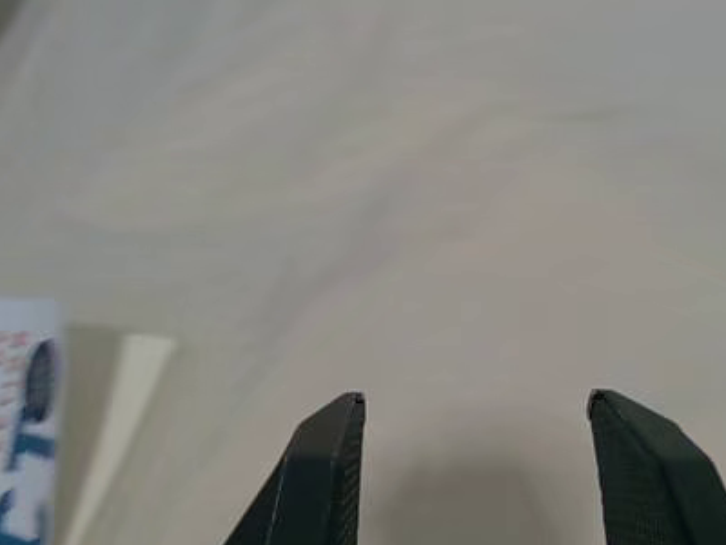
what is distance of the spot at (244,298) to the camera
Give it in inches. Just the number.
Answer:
12.6
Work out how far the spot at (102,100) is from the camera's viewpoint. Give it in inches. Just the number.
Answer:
18.0
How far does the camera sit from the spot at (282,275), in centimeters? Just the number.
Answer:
31.6
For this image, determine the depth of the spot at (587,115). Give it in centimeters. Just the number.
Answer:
29.9
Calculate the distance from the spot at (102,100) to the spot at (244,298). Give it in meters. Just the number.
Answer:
0.208
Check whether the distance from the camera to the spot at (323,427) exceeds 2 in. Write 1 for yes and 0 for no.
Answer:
1
